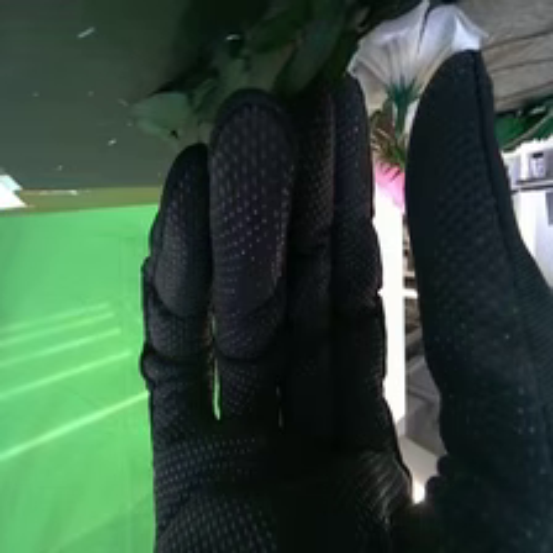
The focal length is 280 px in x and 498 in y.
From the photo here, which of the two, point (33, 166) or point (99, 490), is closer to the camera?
point (33, 166)

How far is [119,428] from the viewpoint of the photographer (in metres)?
1.078

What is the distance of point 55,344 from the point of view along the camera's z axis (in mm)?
962

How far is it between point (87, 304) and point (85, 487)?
1.240ft

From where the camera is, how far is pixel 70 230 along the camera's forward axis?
98.3 cm

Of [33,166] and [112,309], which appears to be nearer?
[33,166]

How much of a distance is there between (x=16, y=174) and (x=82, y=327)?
100.1 centimetres

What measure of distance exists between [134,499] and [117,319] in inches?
16.66

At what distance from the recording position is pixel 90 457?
102.0 centimetres

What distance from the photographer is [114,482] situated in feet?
3.520

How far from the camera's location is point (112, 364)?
1056mm

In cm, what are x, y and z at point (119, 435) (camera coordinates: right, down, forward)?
(-62.2, 35.3, 107.9)

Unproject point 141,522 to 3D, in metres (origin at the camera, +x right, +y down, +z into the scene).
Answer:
(-0.568, 0.576, 1.144)

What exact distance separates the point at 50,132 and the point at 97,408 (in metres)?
1.112

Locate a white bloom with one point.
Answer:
(401, 55)

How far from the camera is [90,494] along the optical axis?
1.024m

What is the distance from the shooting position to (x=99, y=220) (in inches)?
40.51
